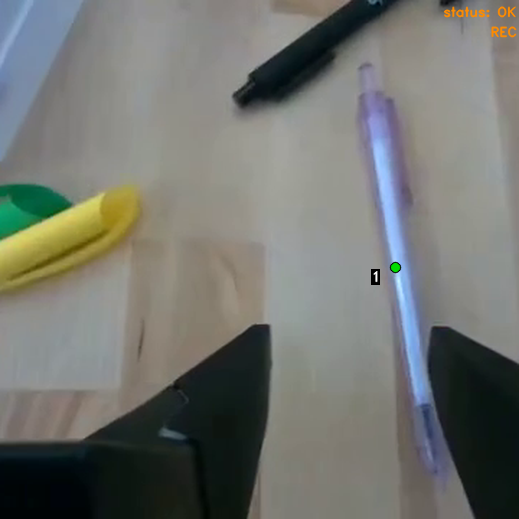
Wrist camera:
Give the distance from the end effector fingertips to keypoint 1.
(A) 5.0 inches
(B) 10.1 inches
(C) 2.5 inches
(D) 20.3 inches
(C) 2.5 inches
